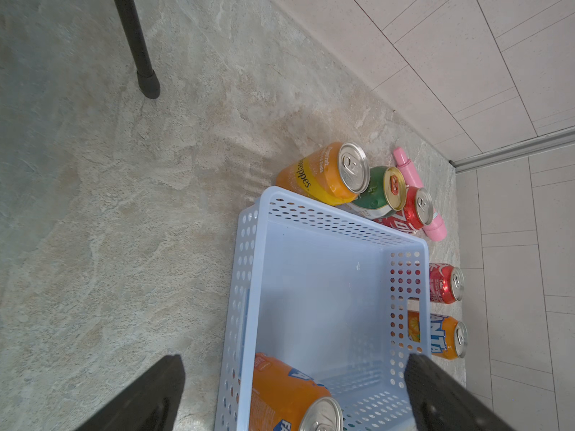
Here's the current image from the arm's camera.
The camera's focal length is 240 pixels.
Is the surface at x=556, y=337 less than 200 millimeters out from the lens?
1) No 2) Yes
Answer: 1
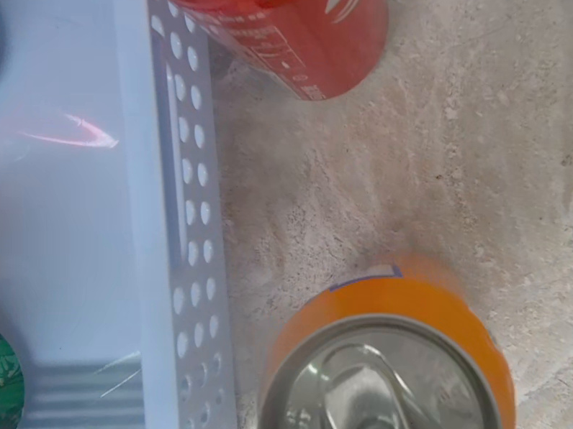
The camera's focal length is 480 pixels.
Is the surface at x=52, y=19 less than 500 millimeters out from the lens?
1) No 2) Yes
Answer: 2
